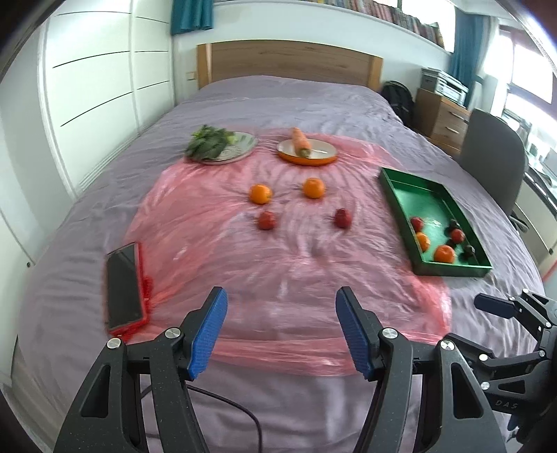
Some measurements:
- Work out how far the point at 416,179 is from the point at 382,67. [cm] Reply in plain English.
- ~163.4cm
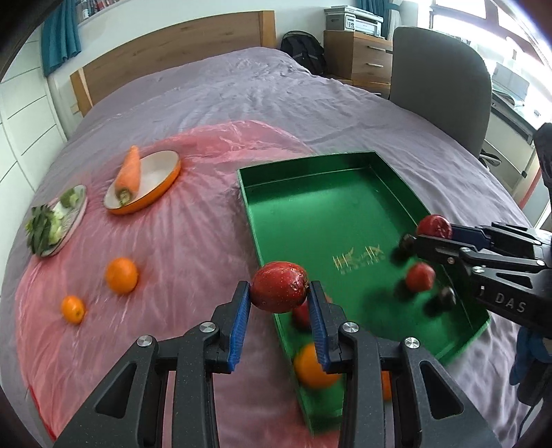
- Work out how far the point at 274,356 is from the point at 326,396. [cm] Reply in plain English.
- ~5.9cm
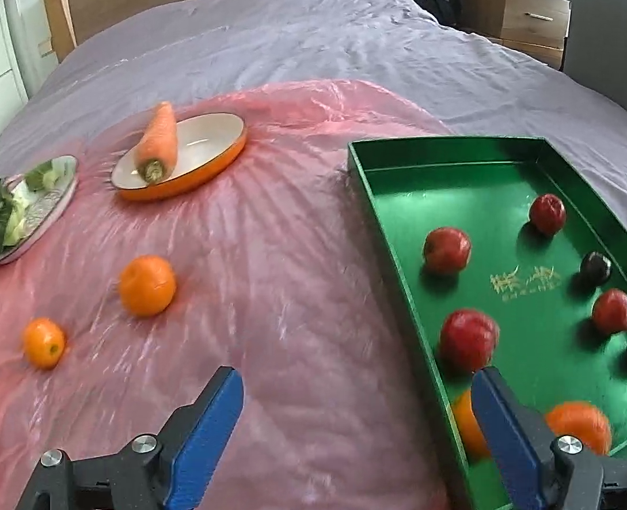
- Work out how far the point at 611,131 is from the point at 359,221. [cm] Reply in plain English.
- ~46.8cm
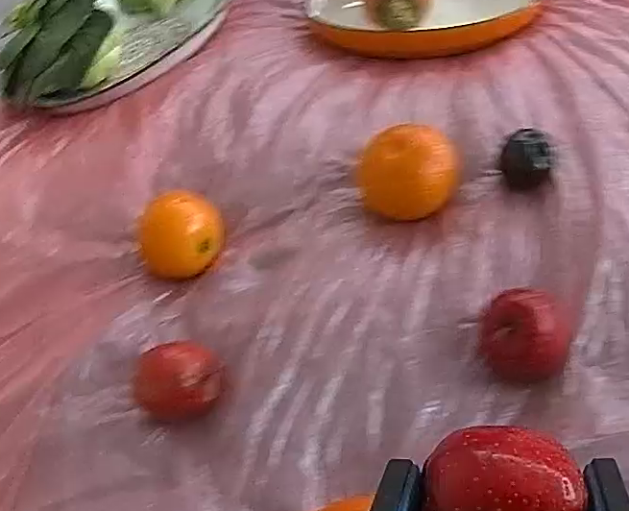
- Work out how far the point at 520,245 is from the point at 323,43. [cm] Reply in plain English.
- ~23.2cm
